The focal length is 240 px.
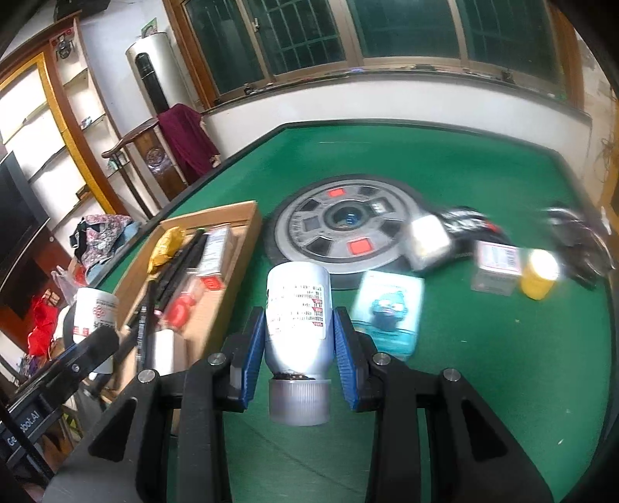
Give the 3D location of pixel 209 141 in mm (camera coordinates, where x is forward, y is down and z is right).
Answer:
(1048, -571, -448)

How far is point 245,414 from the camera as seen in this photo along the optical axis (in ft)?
0.525

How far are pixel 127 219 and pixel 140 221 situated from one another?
0.253 metres

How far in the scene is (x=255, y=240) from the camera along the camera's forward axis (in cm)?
30.3

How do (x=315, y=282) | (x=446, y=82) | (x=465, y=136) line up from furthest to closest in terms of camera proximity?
1. (x=446, y=82)
2. (x=465, y=136)
3. (x=315, y=282)

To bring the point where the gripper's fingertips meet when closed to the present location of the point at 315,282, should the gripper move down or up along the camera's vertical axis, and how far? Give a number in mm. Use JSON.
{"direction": "up", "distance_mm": 23}

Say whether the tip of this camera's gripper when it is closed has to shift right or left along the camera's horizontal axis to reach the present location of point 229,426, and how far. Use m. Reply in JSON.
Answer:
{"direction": "left", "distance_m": 0.058}

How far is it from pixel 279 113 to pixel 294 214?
137.3 centimetres

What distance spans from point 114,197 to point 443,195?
2.024m

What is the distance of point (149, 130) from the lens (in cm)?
85.4

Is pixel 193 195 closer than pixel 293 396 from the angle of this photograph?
No

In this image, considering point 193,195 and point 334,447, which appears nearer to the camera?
point 334,447

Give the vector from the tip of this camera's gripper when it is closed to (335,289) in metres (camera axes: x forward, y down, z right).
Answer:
(0.098, -0.003, 0.035)

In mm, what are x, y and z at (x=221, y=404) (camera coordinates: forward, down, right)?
(65, 50, -25)

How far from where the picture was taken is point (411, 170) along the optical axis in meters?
0.344

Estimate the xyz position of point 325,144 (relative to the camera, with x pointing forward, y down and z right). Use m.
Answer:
(0.509, -0.257, 0.062)

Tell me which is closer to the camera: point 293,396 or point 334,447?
point 293,396

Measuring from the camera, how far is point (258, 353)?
0.093 m

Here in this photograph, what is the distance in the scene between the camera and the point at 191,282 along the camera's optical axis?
267 mm

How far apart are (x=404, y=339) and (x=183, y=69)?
7.063 ft

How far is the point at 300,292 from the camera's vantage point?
11.2 cm

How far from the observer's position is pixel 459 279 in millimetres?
191

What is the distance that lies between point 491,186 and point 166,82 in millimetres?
1921

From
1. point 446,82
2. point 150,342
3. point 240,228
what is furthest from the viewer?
point 446,82

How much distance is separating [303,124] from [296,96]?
78.1 cm

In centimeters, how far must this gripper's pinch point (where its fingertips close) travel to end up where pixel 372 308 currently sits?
7.8

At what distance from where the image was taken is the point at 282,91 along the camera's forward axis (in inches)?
48.98
